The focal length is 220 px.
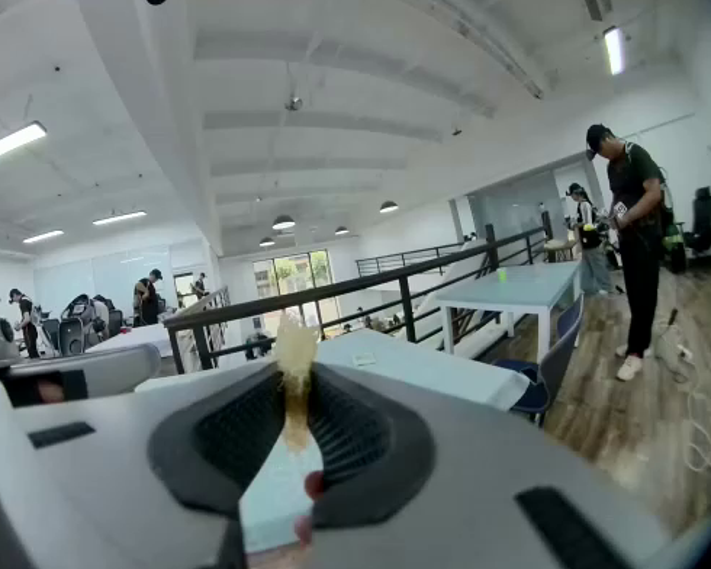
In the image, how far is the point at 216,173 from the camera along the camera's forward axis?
10.809 feet

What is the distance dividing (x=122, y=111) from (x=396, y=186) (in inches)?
245.18

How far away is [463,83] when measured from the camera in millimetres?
2745

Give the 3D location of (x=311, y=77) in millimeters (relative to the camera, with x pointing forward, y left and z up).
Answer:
(2085, 430, 2689)

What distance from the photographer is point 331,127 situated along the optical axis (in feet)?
10.482

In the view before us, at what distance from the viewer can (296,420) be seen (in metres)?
0.106

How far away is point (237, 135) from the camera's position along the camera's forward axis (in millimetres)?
2684

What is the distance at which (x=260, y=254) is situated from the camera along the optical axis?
18.717 ft

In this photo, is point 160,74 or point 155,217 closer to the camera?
point 160,74

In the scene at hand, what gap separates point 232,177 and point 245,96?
80.59 inches

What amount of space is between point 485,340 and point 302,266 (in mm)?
5084

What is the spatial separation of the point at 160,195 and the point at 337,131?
160.32 inches

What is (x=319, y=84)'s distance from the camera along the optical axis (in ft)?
7.420

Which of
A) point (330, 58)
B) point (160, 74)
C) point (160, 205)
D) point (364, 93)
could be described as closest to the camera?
point (160, 74)

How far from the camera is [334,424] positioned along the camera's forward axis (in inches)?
3.47

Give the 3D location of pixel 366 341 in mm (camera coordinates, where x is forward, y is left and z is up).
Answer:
(964, -51, -250)

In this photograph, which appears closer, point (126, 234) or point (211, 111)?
point (211, 111)

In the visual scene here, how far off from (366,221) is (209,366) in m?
6.270

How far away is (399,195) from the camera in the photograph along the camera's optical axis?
5.973m

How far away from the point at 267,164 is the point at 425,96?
329.4cm

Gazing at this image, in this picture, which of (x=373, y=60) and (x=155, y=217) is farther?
(x=155, y=217)

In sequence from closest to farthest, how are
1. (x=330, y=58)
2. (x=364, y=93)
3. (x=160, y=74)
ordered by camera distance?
(x=160, y=74) < (x=330, y=58) < (x=364, y=93)

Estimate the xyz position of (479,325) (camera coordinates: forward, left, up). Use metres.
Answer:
(2.197, -1.272, -0.433)
